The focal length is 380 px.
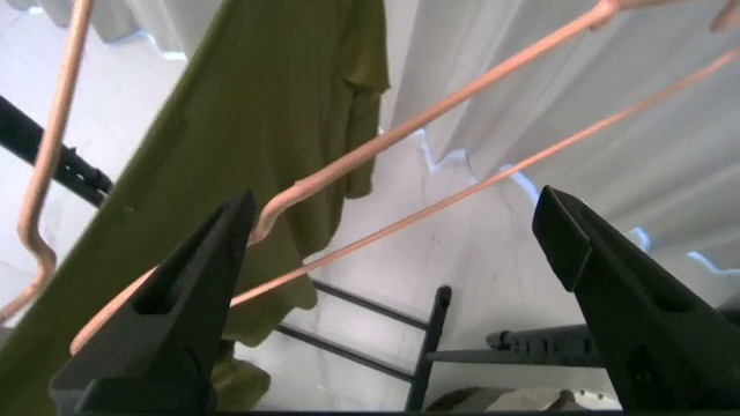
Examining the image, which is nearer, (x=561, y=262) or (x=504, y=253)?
(x=561, y=262)

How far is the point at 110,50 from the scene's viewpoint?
1.30 meters

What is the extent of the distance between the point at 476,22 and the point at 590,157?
51.4 centimetres

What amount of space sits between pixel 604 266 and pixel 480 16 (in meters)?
0.76

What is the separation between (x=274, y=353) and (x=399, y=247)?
46.1cm

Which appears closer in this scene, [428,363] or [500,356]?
[500,356]

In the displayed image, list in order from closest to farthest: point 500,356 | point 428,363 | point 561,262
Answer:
point 561,262
point 500,356
point 428,363

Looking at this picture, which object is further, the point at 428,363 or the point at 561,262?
the point at 428,363

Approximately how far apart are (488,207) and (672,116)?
0.53 metres

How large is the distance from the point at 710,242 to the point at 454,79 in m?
0.98

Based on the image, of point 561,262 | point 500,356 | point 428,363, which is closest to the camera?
point 561,262

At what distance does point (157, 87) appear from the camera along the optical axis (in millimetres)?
1271

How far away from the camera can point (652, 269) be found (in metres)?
0.12

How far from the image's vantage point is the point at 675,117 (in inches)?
31.22

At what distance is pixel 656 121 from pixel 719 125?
11.0 centimetres

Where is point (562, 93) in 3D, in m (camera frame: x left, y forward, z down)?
(-0.433, 0.826, -0.253)

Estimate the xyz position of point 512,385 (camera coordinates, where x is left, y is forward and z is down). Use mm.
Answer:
(-392, 1002, 487)

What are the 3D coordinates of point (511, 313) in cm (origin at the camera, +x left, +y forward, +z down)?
(-42.2, 109.4, 31.7)

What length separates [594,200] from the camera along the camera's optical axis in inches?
46.05

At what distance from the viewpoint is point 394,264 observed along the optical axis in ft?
3.66

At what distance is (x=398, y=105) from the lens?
43.00 inches

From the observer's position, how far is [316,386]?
3.215 feet

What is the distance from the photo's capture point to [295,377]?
983 mm
